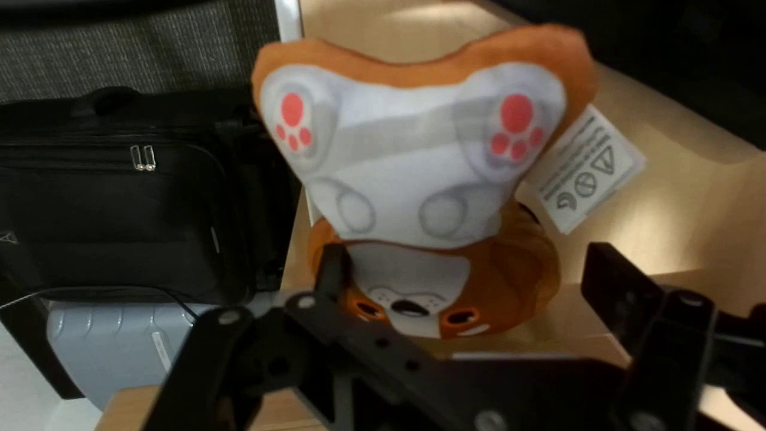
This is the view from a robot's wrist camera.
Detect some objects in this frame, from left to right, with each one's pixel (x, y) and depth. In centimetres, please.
- black fabric suitcase: [111, 194], 69.9 cm
- orange plush dog toy: [416, 170], 12.0 cm

